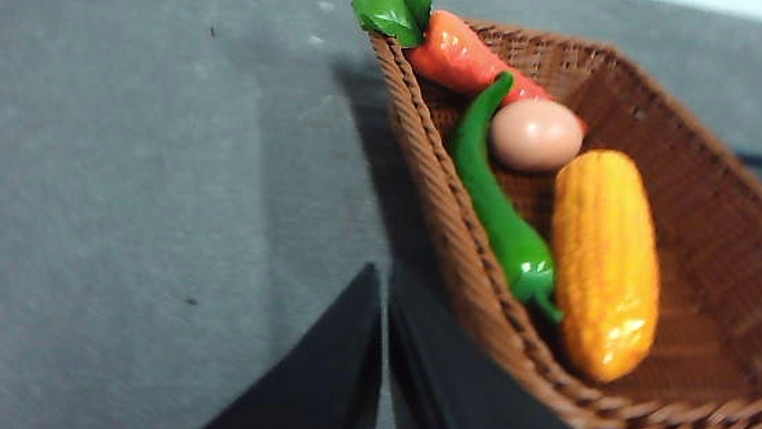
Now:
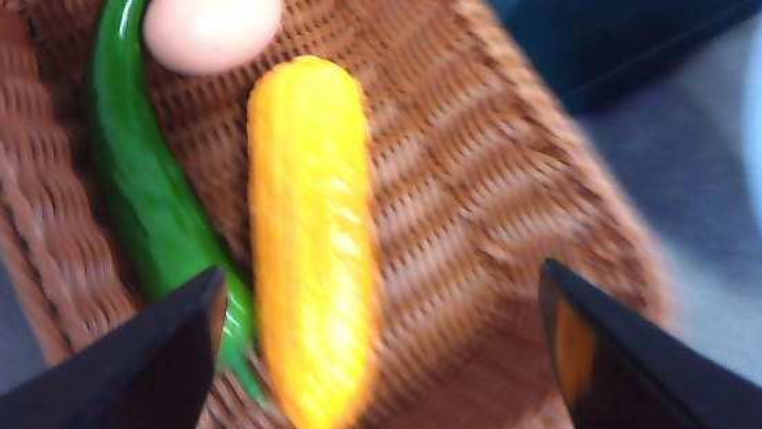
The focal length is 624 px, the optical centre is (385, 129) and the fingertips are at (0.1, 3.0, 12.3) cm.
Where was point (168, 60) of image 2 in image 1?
[502, 149]
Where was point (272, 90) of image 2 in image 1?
[583, 158]
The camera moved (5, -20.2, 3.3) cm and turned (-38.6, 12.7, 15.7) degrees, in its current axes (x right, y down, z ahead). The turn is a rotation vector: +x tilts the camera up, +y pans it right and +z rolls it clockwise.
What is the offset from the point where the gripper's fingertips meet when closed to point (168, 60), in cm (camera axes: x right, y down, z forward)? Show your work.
In image 1: (502, 149)
Lens distortion: small
Without the rotation = (502, 149) rotated by (38.6, -12.7, -15.7) degrees = (302, -352)
Shift in y = -352 − 60 = -412 px
Pixels from centre = -352 − 129 = -481 px
Depth = (focal length × move down − pixels from centre × move ahead) ÷ shift = (624 × (-20.2) − (-481) × 3.3) ÷ (-412) = (-12604.8 − (-1587.3)) ÷ (-412) = -11017.5 ÷ (-412) = 26.7 cm
Right of the camera = (x − centre x) × depth ÷ focal length = (168 − 385) × 26.7 ÷ 624 = -9.3 cm
Down from the camera = (y − centre y) × depth ÷ focal length = (60 − 129) × 26.7 ÷ 624 = -3.0 cm
Offset = (right, down, depth) − fingertips = (-9.3, -3.0, 26.7) − (0.1, 3.0, 12.3) = (-9.4, -6.0, 14.4) cm
Would closing now pinch that exact spot? no
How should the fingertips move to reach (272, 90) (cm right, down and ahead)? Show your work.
In image 1: (583, 158)
Lens distortion: small
Without the rotation = (583, 158) rotated by (38.6, -12.7, -15.7) degrees = (399, -361)
Shift in y = -361 − 90 = -451 px
Pixels from centre = -361 − 129 = -490 px
Depth = (focal length × move down − pixels from centre × move ahead) ÷ shift = (624 × (-20.2) − (-490) × 3.3) ÷ (-451) = (-12604.8 − (-1617)) ÷ (-451) = -10987.8 ÷ (-451) = 24.4 cm
Right of the camera = (x − centre x) × depth ÷ focal length = (272 − 385) × 24.4 ÷ 624 = -4.4 cm
Down from the camera = (y − centre y) × depth ÷ focal length = (90 − 129) × 24.4 ÷ 624 = -1.5 cm
Offset = (right, down, depth) − fingertips = (-4.4, -1.5, 24.4) − (0.1, 3.0, 12.3) = (-4.5, -4.5, 12.1) cm
Would closing now pinch that exact spot? no
